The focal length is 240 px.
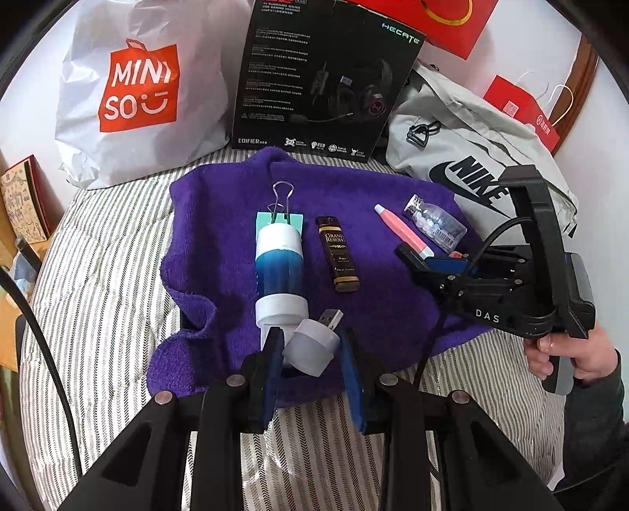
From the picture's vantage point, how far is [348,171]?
0.249 m

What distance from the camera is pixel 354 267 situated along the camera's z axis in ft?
0.670

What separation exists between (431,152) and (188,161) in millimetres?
327

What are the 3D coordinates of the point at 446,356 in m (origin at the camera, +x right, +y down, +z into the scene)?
(0.127, 0.079, 0.192)

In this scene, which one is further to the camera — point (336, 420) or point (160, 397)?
point (336, 420)

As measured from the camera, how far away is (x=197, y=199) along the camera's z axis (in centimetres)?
18.4

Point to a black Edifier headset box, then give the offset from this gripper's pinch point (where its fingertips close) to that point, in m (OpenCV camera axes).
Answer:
[326, 74], offset (0.019, -0.268, 0.082)

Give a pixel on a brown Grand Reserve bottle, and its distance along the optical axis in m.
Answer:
(337, 254), 0.207 m

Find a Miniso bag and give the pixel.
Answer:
(134, 90)

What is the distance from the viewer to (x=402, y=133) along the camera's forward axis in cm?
29.6

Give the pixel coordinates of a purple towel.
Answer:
(393, 306)

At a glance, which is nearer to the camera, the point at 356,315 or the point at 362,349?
the point at 362,349

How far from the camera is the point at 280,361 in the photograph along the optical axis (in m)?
0.100

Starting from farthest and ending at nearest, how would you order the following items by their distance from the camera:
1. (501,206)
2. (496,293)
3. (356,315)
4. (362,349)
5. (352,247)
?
(501,206)
(352,247)
(356,315)
(496,293)
(362,349)

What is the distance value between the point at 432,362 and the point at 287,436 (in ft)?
0.454

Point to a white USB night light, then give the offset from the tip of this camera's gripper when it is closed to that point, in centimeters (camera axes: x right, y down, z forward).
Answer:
[312, 345], offset (0.1, -0.3, -2.7)

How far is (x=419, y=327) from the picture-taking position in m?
0.198

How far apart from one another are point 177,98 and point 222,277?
171 millimetres

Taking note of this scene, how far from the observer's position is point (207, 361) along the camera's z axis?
0.411 ft

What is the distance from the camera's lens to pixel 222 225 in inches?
7.94

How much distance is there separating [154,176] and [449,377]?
38.4 cm

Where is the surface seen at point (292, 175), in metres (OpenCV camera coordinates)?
(-0.019, -0.100, 0.232)

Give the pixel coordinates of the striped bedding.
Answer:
[98,275]
